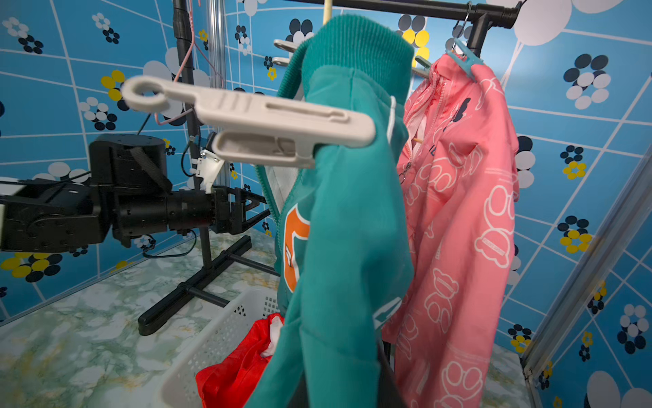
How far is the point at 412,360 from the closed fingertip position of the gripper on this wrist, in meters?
0.269

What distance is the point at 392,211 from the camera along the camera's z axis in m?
0.076

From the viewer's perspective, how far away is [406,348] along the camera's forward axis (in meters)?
0.306

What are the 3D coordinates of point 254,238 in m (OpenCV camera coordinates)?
(-0.342, 0.145, 0.925)

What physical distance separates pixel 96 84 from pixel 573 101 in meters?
1.146

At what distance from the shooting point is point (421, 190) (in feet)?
1.116

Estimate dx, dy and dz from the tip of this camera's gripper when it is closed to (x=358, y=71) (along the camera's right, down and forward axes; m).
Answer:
(0.008, -0.107, 0.011)

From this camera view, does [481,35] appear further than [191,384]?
No

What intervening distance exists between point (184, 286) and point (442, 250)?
67.5cm

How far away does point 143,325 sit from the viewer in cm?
51.8

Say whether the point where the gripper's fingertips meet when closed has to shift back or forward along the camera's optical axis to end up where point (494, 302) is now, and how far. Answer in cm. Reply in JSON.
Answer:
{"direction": "forward", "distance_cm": 11.9}

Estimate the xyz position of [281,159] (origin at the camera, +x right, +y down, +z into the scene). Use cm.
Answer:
(-2.1, -1.4, 8.5)

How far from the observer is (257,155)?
3.30 inches

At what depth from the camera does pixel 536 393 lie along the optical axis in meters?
0.579

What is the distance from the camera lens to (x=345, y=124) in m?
0.078

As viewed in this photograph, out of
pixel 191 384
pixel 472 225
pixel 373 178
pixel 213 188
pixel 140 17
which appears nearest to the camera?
pixel 373 178

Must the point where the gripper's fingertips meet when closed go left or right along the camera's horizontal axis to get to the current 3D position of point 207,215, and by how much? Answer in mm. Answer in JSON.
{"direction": "left", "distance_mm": 201}

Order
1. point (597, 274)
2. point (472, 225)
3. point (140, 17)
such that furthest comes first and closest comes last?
point (140, 17)
point (597, 274)
point (472, 225)

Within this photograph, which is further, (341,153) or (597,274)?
(597,274)

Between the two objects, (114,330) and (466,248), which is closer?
(466,248)

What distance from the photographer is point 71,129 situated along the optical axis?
58.1 centimetres

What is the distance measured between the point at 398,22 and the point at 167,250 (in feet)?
3.214

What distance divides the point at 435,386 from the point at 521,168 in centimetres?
51.2

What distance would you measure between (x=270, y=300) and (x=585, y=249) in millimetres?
758

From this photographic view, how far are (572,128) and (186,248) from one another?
1.130 meters

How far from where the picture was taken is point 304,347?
0.200ft

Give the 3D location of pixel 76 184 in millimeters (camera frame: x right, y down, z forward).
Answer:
(-322, -18, 279)
